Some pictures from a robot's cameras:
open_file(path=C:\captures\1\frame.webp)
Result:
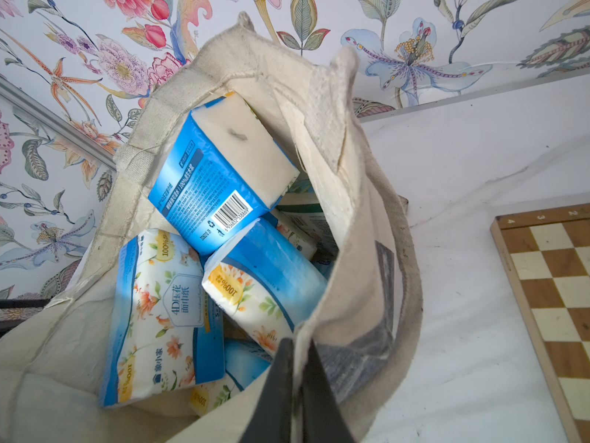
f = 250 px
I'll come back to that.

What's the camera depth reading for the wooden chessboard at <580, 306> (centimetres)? 22.6
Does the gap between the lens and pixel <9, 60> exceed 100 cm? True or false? false
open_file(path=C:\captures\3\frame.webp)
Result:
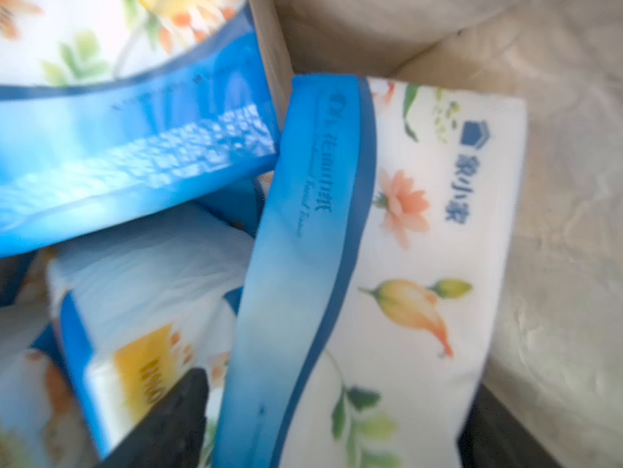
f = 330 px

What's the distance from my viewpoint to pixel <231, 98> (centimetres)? 9.2
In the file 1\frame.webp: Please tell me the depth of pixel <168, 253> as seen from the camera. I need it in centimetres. 22.1
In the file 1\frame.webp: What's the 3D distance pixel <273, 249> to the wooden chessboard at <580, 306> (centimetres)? 28.1
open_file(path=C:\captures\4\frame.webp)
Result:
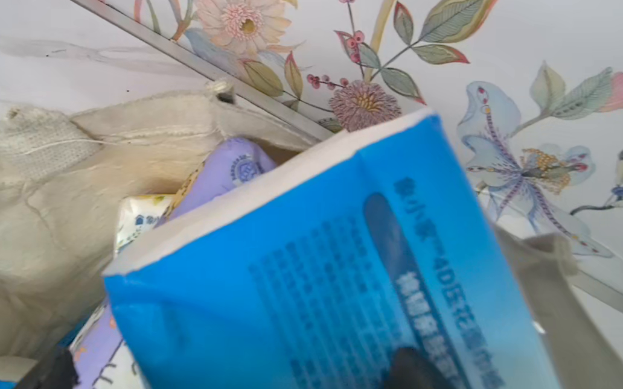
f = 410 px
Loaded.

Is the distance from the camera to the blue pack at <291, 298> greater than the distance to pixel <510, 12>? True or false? false
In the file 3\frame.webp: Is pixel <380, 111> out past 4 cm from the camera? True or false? true
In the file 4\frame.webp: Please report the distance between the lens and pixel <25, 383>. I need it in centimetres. 7.6
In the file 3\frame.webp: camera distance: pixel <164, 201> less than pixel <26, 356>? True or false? true
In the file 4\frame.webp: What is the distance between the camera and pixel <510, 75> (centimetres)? 41.6
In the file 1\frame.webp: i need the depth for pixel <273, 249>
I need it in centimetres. 18.3
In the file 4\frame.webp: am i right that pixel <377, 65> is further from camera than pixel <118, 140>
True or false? true
